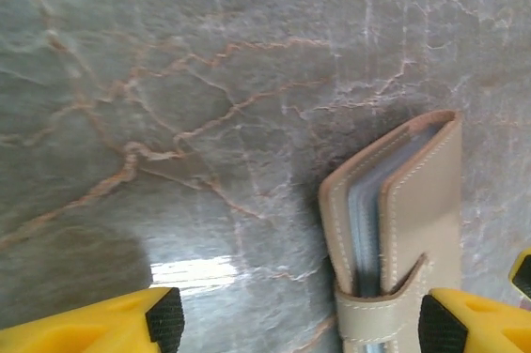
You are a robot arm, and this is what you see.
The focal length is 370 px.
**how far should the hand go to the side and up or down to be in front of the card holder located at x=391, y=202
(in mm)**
right 28 millimeters and up 13 millimeters

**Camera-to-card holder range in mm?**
114 millimeters

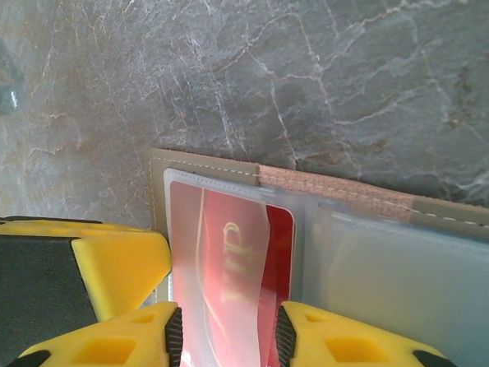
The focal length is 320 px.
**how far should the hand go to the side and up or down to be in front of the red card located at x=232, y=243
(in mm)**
right 1 millimeter and up 13 millimeters

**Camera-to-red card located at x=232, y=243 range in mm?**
104 millimeters

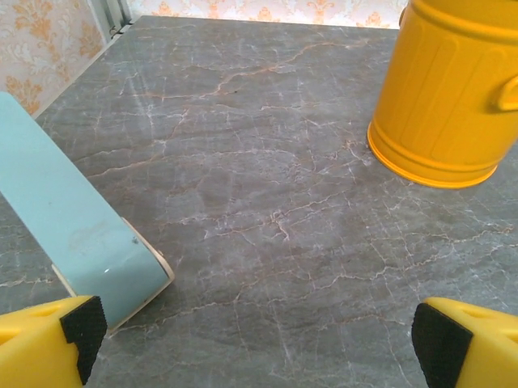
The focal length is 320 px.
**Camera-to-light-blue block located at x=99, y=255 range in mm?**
134 millimeters

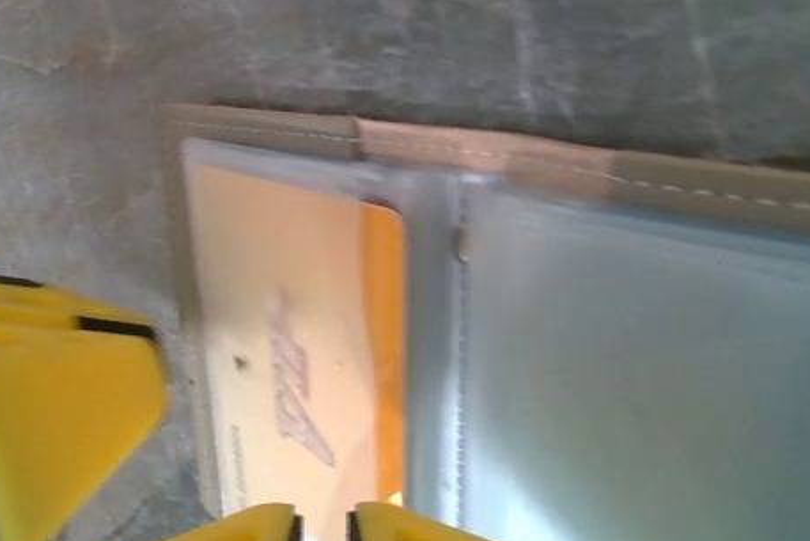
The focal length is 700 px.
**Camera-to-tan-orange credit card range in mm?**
134 millimeters

